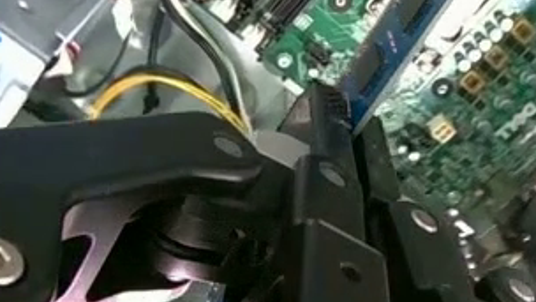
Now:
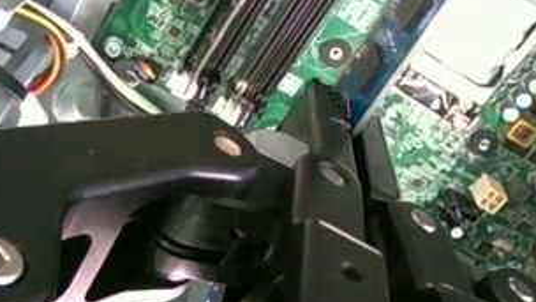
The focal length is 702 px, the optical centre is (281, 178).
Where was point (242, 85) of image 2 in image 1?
[268, 15]
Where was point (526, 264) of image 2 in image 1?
[465, 194]
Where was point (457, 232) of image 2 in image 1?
[414, 156]
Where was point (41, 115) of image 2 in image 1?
[129, 2]
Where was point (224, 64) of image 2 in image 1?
out of view
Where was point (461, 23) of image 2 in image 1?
out of view
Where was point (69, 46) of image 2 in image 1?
out of view
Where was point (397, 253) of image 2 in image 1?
on the gripper
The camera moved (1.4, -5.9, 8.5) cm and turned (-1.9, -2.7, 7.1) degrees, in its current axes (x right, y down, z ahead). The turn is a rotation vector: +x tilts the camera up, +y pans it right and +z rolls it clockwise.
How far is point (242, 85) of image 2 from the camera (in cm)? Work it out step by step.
Match in image 1: (268, 15)
Lens distortion: small
Corrected for the turn = (268, 15) rotated by (1.9, 2.7, -7.1) degrees = (279, -9)
Disparity in y = -9 - 85 = -94 px
Pixels from centre = -9 - 178 = -187 px
Depth = (focal length * move down - pixels from centre * move ahead) / disparity = (702 * (-5.9) - (-187) * 8.5) / (-94) = (-4141.8 - (-1589.5)) / (-94) = -2552.3 / (-94) = 27.2 cm
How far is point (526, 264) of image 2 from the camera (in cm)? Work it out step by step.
Match in image 1: (465, 194)
Lens distortion: small
Corrected for the turn = (465, 194) rotated by (1.9, 2.7, -7.1) degrees = (500, 146)
Disparity in y = 146 - 264 = -118 px
Pixels from centre = 146 - 178 = -32 px
Depth = (focal length * move down - pixels from centre * move ahead) / disparity = (702 * (-5.9) - (-32) * 8.5) / (-118) = (-4141.8 - (-272)) / (-118) = -3869.8 / (-118) = 32.8 cm
